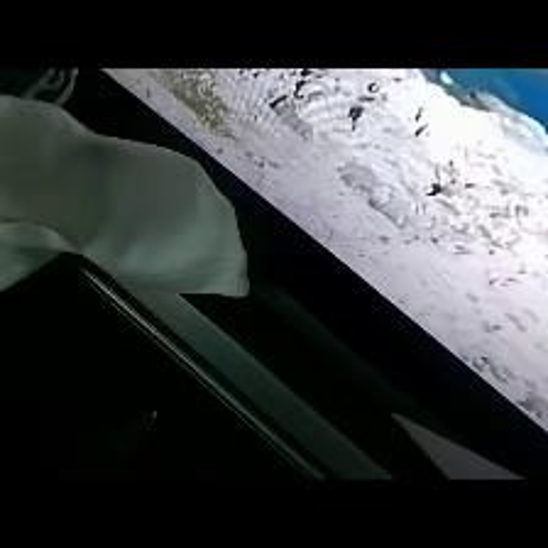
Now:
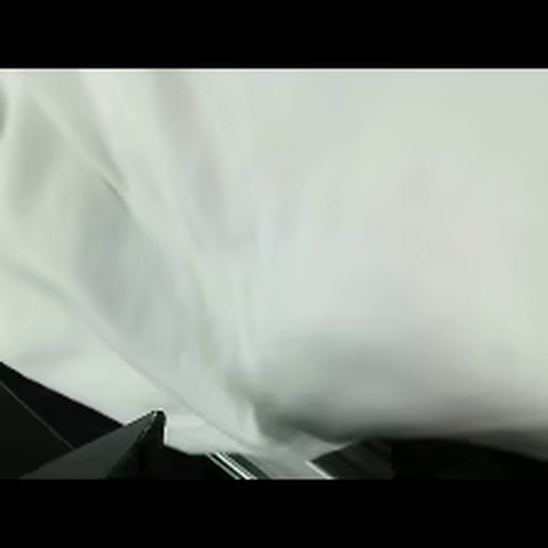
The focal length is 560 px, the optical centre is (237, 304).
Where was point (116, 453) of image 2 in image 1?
on the gripper
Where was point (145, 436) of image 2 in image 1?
on the gripper
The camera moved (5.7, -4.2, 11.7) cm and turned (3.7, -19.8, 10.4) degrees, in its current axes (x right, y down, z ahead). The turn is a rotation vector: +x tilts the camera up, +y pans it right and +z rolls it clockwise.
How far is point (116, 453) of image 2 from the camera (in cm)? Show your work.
In image 1: it moves with the camera, so can't triangulate
Estimated depth ≈ 15.7 cm
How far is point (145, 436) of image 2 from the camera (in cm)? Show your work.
In image 1: it moves with the camera, so can't triangulate
Estimated depth ≈ 17.9 cm
